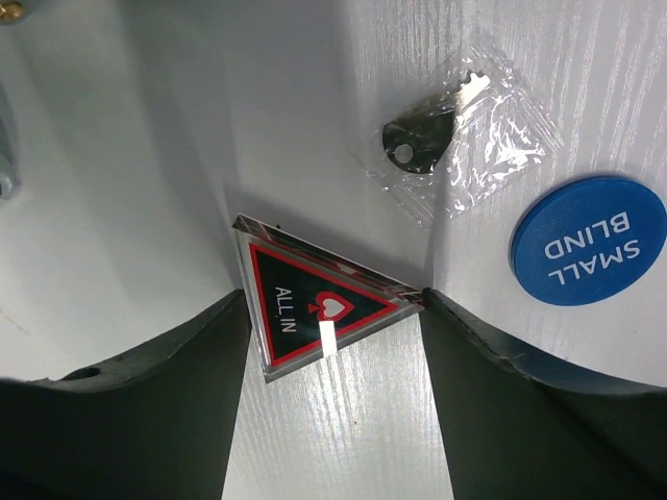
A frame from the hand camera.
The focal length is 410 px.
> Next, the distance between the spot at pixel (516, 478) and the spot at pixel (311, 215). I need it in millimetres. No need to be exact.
89 mm
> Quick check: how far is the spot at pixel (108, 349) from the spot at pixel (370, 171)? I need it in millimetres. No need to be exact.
128 mm
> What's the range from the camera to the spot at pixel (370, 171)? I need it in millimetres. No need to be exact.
124 mm
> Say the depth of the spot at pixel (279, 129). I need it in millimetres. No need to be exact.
118 mm
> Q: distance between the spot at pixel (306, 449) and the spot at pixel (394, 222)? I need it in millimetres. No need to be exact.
128 mm
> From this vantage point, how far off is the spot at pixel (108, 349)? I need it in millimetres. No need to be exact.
164 mm
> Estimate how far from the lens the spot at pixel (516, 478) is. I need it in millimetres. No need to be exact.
74 mm
